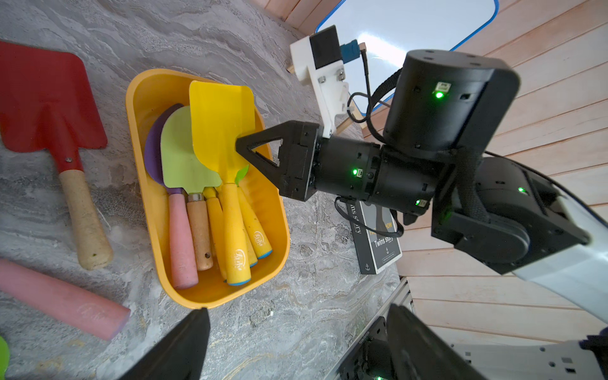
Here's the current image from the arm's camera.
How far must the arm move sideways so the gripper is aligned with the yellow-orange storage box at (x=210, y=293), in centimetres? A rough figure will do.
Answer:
10 cm to the left
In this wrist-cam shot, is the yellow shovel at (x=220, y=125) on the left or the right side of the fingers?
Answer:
left
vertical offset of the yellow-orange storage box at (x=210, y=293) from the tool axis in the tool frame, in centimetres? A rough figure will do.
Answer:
11 cm down
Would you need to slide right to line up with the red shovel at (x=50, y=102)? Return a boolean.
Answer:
false
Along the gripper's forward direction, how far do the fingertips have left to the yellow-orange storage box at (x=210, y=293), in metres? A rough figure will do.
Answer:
0.10 m
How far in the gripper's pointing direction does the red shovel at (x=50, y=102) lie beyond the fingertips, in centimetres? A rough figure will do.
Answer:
16 cm
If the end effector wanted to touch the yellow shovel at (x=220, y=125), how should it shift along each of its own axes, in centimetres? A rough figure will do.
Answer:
8 cm to the left, 5 cm up, 17 cm forward
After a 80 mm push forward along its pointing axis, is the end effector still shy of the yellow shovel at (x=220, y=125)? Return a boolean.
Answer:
true
